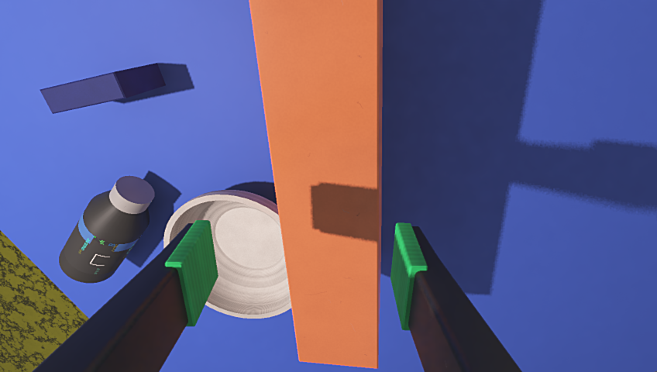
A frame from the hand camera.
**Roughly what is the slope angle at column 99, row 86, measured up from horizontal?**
~0°

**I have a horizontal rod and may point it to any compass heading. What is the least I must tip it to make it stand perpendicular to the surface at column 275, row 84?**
~90°

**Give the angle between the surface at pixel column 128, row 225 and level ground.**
~54°

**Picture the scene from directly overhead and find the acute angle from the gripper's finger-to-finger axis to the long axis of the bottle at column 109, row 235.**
~50°

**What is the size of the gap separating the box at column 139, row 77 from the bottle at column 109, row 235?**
~2.4 in

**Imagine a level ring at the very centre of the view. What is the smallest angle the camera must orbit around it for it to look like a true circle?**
~27°

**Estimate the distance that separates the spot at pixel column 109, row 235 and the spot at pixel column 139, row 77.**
~5.1 in

